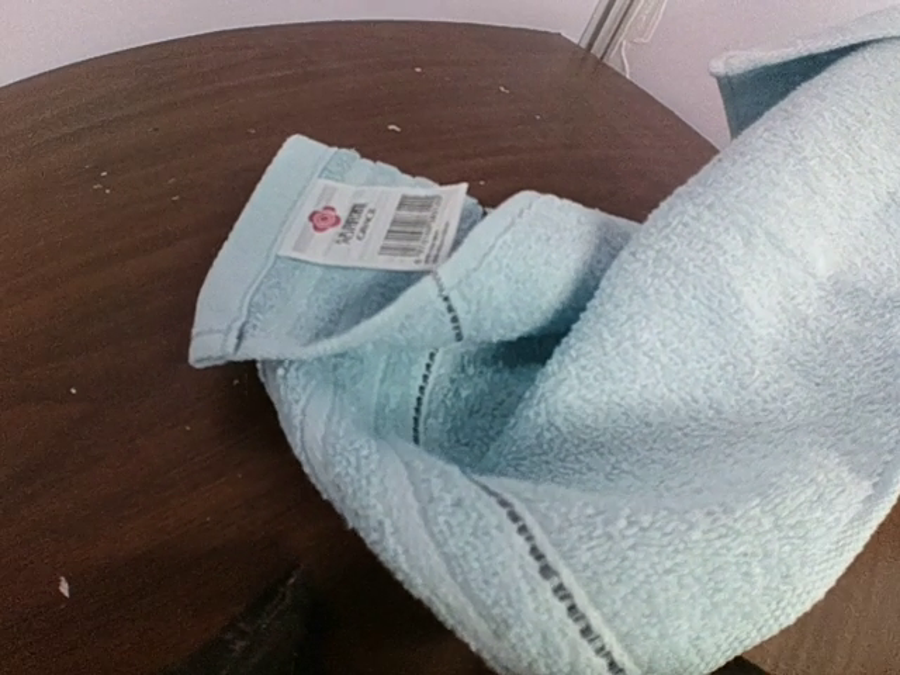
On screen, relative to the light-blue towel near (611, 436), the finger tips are lower.
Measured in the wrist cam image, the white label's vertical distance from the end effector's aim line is 67mm up.
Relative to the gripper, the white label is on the left.
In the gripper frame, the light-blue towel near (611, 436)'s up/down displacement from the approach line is 27mm up.
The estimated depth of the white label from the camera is 126mm.
